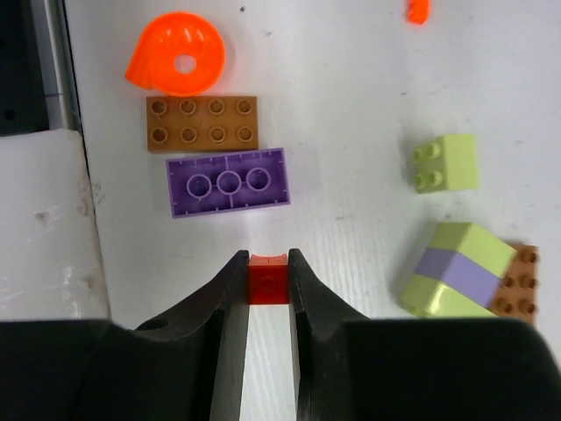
If a tape measure were stretched from the small orange lego at (267, 271) to the small pale yellow-green plastic brick at (468, 239), which way would it unroll in the image, right or left?
Right.
A curtain drawn sideways across the camera's view hides the small pale yellow-green plastic brick at (468, 239) sooner than the purple brick at (238, 180). Was it drawn from the left or right?
Right.
Scanning the photo bottom row first and moving up, which gets encountered earlier, the purple brick at (238, 180) or the small orange lego at (267, 271)?
The small orange lego.
